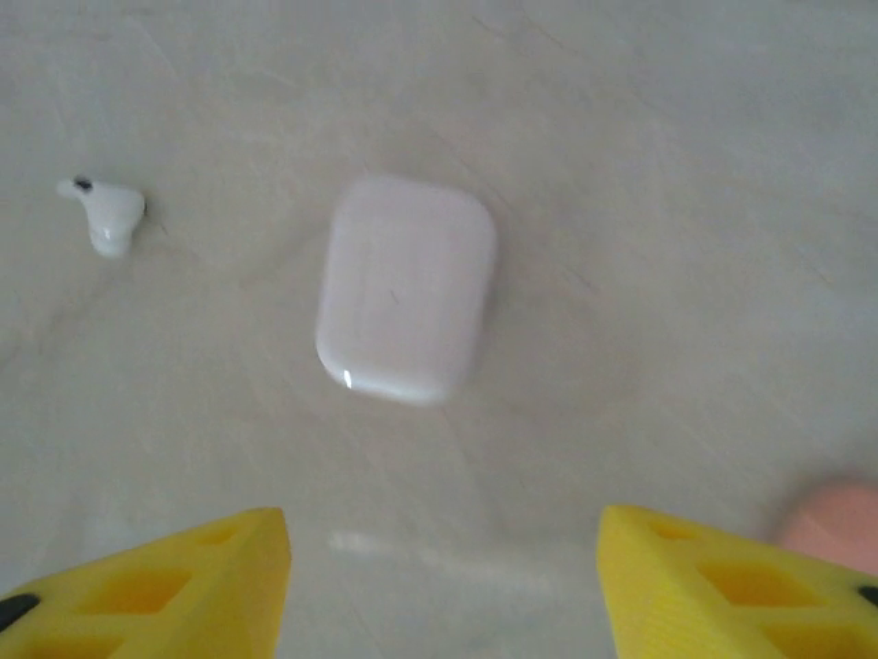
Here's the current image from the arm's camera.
Would the centre of the photo get closer to the white earbud at (x=114, y=206) if the white earbud at (x=114, y=206) were nudged slightly leftward?

no

If I push the white earbud at (x=114, y=206) from its right side, will it move toward the centre or away from the centre of the photo?

away from the centre

